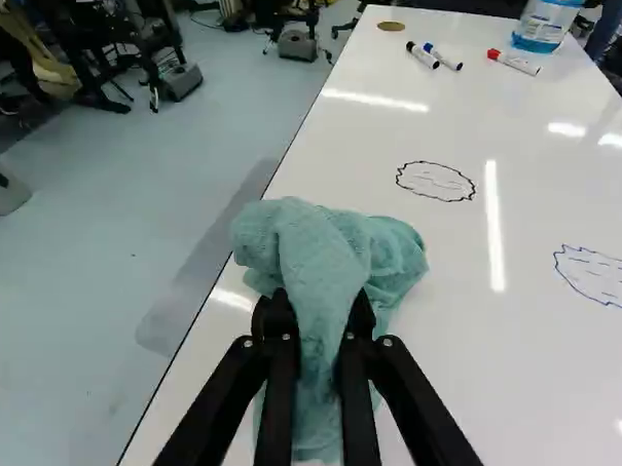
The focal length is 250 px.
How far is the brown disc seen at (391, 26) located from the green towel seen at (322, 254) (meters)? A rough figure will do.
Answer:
I get 0.83 meters.
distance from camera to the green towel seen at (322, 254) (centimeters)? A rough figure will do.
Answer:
The camera is 15 centimeters from the green towel seen at (322, 254).
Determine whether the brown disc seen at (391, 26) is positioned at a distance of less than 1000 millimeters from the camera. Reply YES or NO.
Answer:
YES
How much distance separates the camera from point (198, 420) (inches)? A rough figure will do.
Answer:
Point (198, 420) sits about 4 inches away.
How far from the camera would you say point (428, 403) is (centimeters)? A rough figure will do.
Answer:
Roughly 9 centimeters from the viewpoint.
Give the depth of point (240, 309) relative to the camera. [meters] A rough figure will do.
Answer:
Estimated at 0.23 meters.
